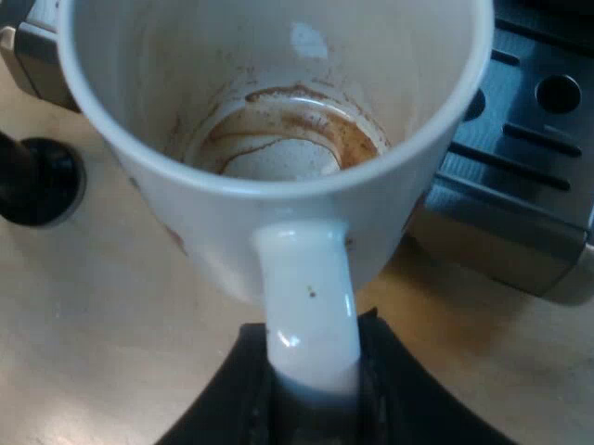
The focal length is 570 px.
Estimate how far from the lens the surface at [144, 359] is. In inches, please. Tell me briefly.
From the viewpoint of this photo, the surface at [144, 359] is 11.6 in away.

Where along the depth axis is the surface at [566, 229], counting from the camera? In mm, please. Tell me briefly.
From where the picture was taken, the surface at [566, 229] is about 235 mm away.

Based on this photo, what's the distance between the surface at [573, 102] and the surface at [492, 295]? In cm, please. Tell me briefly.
The straight-line distance between the surface at [573, 102] and the surface at [492, 295] is 9.9 cm.

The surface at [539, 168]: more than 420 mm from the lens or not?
No

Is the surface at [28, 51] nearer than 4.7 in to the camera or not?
No

